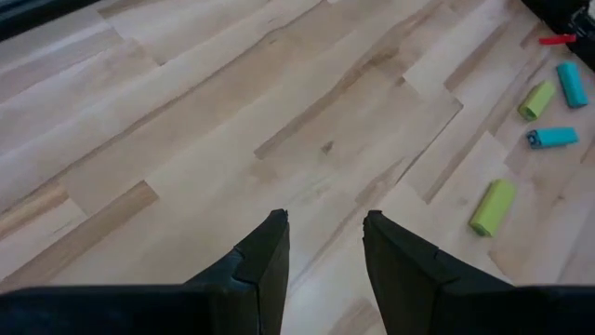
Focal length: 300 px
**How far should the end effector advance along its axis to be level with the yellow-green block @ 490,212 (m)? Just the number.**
0.216

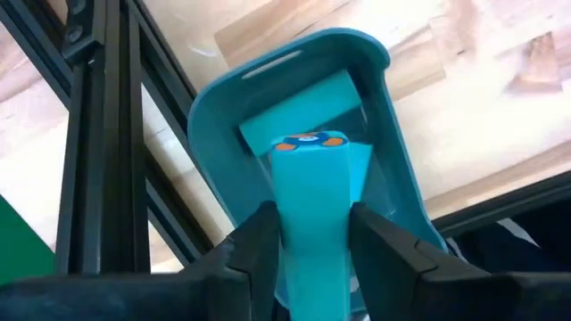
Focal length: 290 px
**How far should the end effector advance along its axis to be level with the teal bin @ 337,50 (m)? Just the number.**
0.071

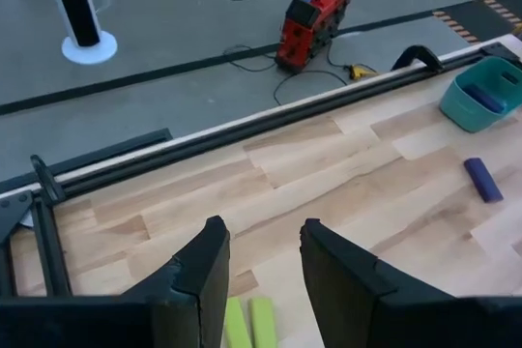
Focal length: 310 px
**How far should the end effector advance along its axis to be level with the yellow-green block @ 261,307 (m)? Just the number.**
0.193

